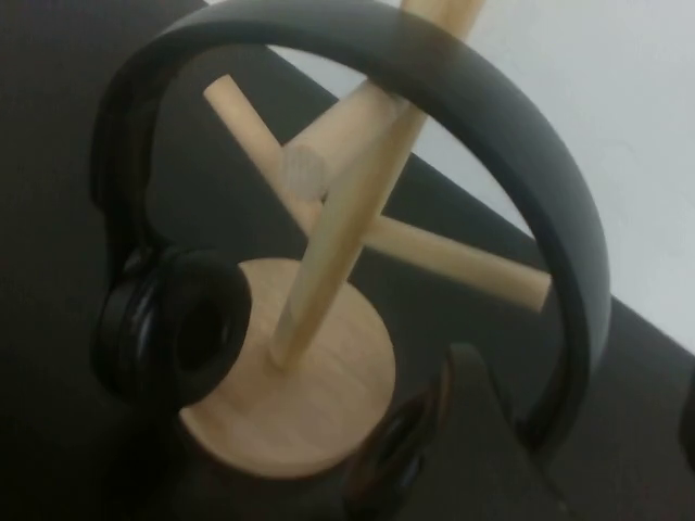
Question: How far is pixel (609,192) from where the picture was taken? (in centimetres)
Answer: Roughly 45.6 cm

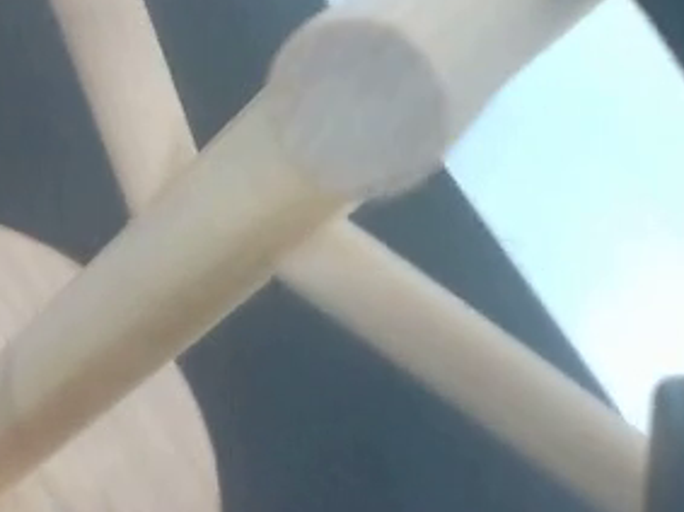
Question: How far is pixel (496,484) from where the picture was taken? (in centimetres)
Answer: Roughly 43.5 cm

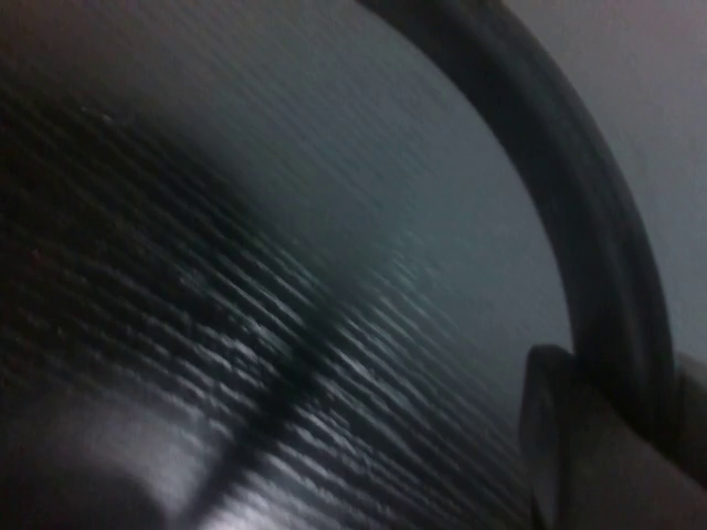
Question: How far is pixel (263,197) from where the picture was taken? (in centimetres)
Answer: Roughly 20.3 cm

